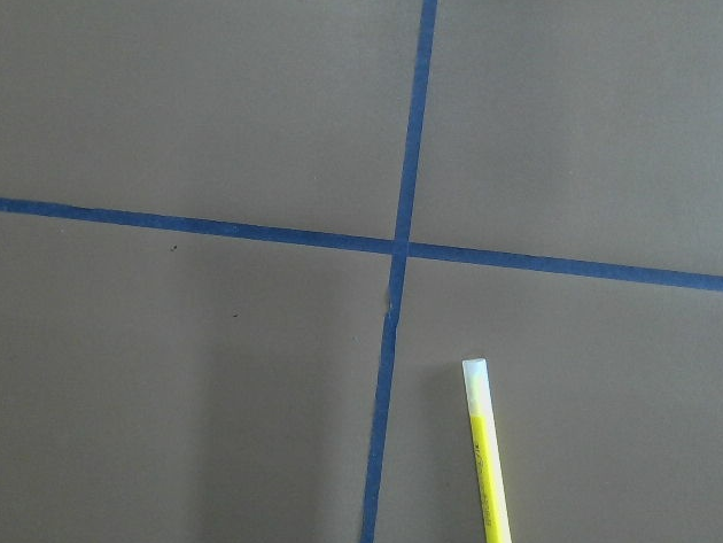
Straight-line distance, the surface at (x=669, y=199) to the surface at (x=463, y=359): 17.8 cm.
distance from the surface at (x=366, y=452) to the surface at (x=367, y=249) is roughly 14.1 cm
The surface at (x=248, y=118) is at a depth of 37.7 cm.
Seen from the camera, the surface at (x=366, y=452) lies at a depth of 36.7 cm.
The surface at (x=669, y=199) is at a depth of 36.0 cm.
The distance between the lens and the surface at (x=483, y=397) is 35.8 cm.
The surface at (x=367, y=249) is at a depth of 37.0 cm.
